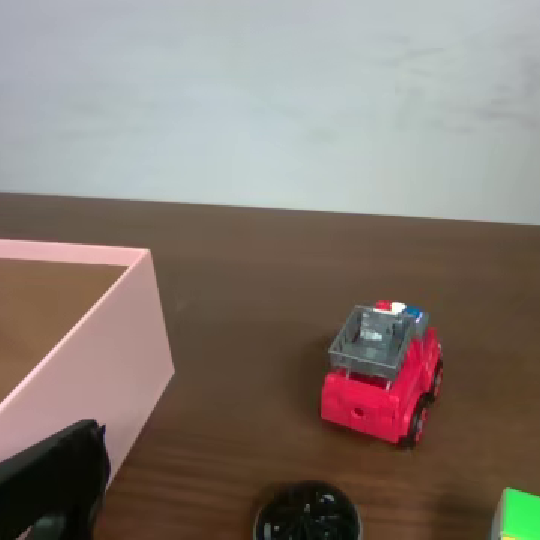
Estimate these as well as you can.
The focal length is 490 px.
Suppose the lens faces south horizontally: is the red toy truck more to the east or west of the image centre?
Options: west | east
west
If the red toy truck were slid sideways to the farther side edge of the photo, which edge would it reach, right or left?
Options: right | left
left
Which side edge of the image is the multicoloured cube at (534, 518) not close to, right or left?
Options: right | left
left
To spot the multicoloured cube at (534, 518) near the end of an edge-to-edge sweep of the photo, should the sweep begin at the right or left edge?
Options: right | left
left
